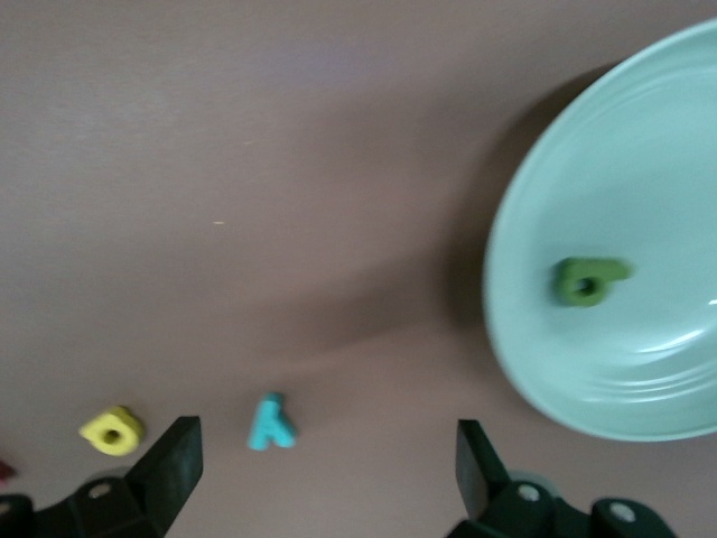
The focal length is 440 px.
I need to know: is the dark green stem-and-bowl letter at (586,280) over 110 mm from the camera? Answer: yes
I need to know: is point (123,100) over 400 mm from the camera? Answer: no
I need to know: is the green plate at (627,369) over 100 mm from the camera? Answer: yes
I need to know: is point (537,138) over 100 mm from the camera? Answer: yes
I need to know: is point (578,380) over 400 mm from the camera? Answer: no
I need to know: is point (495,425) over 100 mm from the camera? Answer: yes
